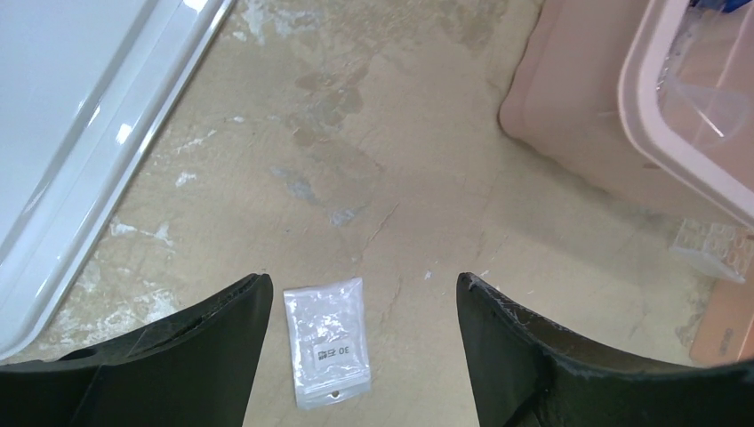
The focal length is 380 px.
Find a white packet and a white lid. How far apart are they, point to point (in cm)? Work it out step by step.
White packet: pixel (323, 307), depth ≈ 28.4 cm
White lid: pixel (98, 57), depth ≈ 21.1 cm
Offset in the image plane ≈ 19.4 cm
Depth offset = 28.4 − 21.1 = 7.3 cm
Straight-line distance = √(offset in the image plane² + depth offset²) = √(19.4² + 7.3²) = 20.7 cm
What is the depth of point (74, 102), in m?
0.21
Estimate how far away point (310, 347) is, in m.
0.28
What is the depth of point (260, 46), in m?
0.25
